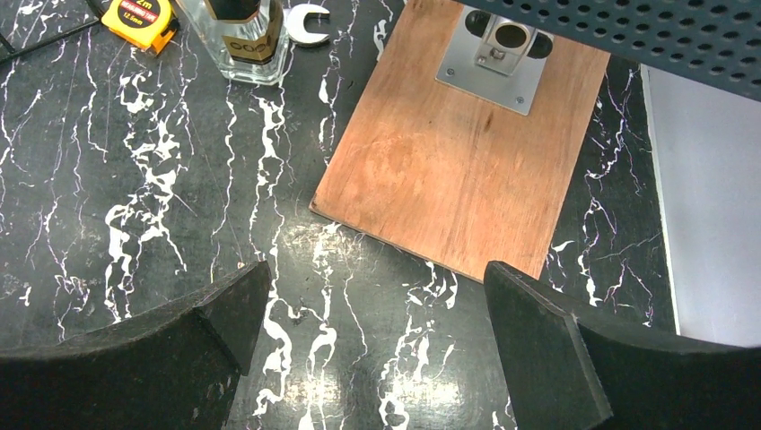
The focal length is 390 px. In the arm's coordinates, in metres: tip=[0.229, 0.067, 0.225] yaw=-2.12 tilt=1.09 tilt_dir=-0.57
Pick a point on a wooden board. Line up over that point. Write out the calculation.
Wooden board: at (448, 176)
Spot straight below the gripper: (366, 290)
Gap right in the picture ≈ 0.077 m
Gap up in the picture ≈ 0.106 m
Picture right, in the arm's axes = (cos(yaw), sin(yaw)) = (cos(-2.12), sin(-2.12)) = (-0.522, -0.853)
Picture up, in the arm's axes = (-sin(yaw), cos(yaw)) = (0.853, -0.522)
Move = gap right × picture right + gap up × picture up = 0.077 × (-0.522, -0.853) + 0.106 × (0.853, -0.522) = (0.050, -0.121) m
Target = tip + move = (0.229, 0.067) + (0.050, -0.121) = (0.279, -0.054) m
Length of the move = √(0.050² + (-0.121)²) = 0.131 m
Lined up before the move (within 0.02 m)? 0.131 ≥ 0.02, so no
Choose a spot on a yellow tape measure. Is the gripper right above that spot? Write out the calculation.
Yellow tape measure: at (141, 20)
Spot straight below the gripper: (366, 290)
Gap right in the picture ≈ -0.218 m
Gap up in the picture ≈ 0.256 m
Picture right, in the arm's axes = (cos(yaw), sin(yaw)) = (cos(-2.12), sin(-2.12)) = (-0.522, -0.853)
Picture up, in the arm's axes = (-sin(yaw), cos(yaw)) = (0.853, -0.522)
Move = gap right × picture right + gap up × picture up = -0.218 × (-0.522, -0.853) + 0.256 × (0.853, -0.522) = (0.332, 0.052) m
Target = tip + move = (0.229, 0.067) + (0.332, 0.052) = (0.561, 0.119) m
Length of the move = √(0.332² + 0.052²) = 0.336 m
Lined up (within 0.02 m)? 0.336 ≥ 0.02, so no
